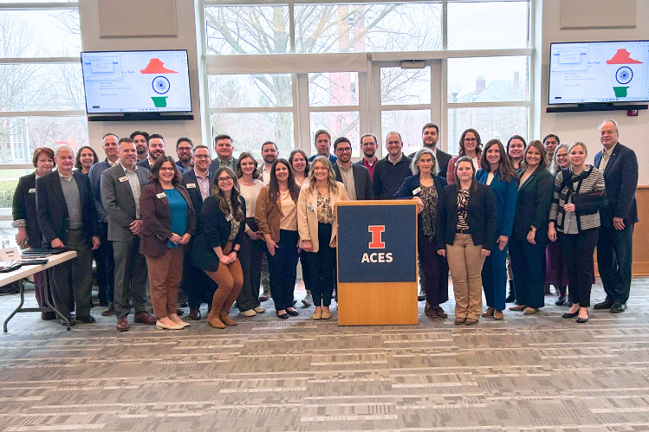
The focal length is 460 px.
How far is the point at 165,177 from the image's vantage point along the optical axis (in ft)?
13.7

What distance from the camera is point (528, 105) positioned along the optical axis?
7250 millimetres

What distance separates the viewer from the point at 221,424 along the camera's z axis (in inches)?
102

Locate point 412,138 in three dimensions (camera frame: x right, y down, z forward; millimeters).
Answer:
(1406, -1227, 7285)

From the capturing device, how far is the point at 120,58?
21.4 feet

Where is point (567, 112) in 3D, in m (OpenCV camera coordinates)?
(3.64, -1.56, 6.86)

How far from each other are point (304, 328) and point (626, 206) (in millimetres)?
3261

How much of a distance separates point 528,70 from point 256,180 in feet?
16.4

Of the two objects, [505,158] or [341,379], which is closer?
[341,379]

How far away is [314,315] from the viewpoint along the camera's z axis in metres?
4.41

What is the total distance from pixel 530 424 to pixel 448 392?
0.52 meters

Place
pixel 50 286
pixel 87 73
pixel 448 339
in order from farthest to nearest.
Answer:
pixel 87 73, pixel 50 286, pixel 448 339

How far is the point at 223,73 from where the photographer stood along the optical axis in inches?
275

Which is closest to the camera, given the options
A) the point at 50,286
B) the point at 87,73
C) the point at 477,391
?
the point at 477,391

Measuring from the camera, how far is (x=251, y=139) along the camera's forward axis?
7.25 metres

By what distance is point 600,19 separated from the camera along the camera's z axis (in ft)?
22.0

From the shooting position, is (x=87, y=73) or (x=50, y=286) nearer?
(x=50, y=286)

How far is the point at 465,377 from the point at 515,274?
1.79 metres

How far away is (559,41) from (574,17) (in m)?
0.39

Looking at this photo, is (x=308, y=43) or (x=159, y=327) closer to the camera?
(x=159, y=327)

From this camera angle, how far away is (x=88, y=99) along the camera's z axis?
21.4ft

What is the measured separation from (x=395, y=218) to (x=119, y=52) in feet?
16.0

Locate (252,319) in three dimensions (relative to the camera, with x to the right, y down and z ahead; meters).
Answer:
(-0.71, 1.02, 4.50)
